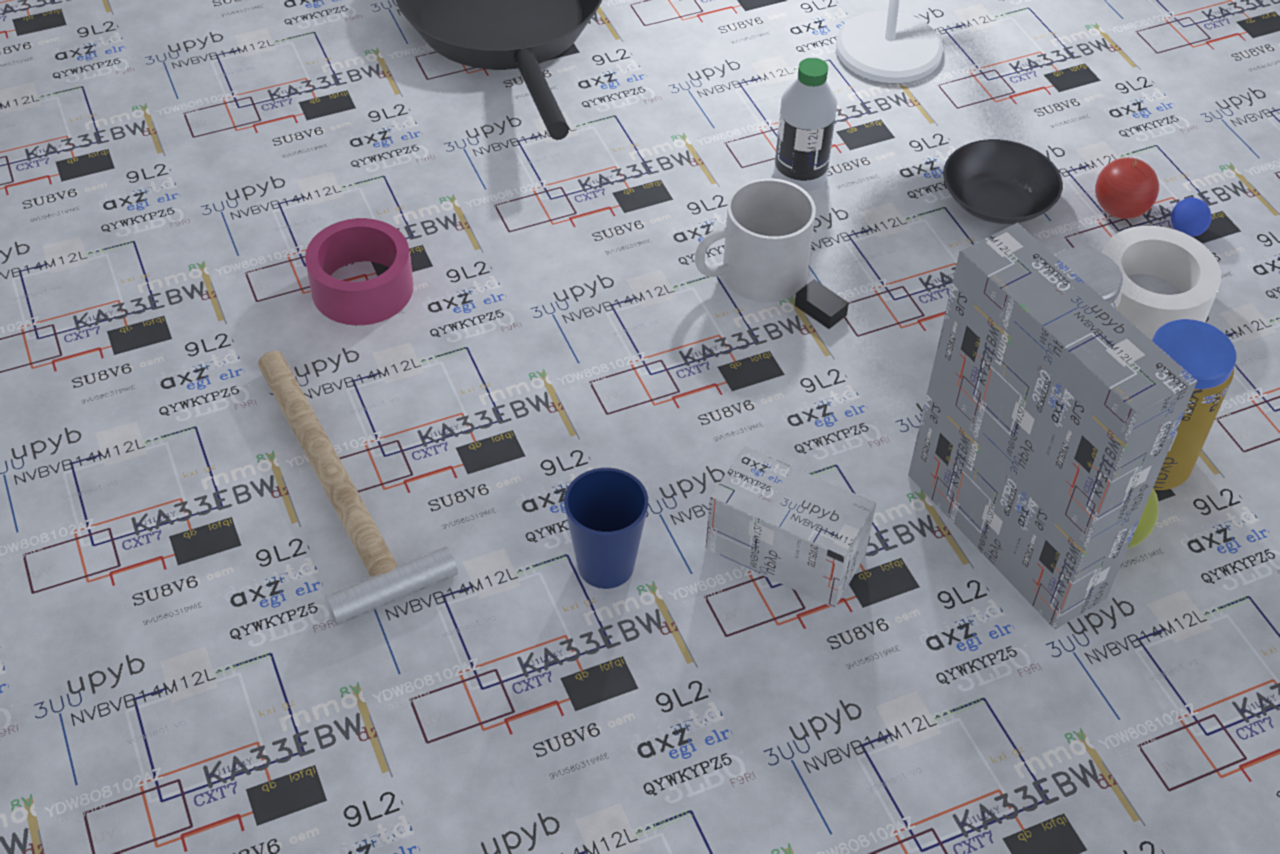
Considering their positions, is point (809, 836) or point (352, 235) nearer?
point (809, 836)

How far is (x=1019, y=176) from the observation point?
1.77 m

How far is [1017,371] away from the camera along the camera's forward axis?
4.270 feet

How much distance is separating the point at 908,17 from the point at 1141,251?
0.44m

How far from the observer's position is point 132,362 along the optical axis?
1.59 metres

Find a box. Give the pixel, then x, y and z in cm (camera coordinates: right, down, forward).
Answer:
(789, 526), at (12.3, 8.2, 138.5)

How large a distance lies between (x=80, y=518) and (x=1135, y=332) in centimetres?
90.0

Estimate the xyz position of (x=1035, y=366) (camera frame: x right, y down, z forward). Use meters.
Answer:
(0.302, -0.046, 1.278)

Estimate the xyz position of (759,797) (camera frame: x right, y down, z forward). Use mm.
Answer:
(93, 290, 1310)

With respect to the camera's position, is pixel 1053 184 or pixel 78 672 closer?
pixel 78 672

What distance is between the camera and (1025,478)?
135.5 centimetres

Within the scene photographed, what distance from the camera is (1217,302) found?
1665 millimetres

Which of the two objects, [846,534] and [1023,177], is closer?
[846,534]

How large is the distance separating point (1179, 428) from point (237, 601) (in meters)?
0.82

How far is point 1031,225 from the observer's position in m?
1.73

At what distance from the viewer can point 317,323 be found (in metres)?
1.62

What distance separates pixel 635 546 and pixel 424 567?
179mm

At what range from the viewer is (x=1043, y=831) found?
1296 millimetres
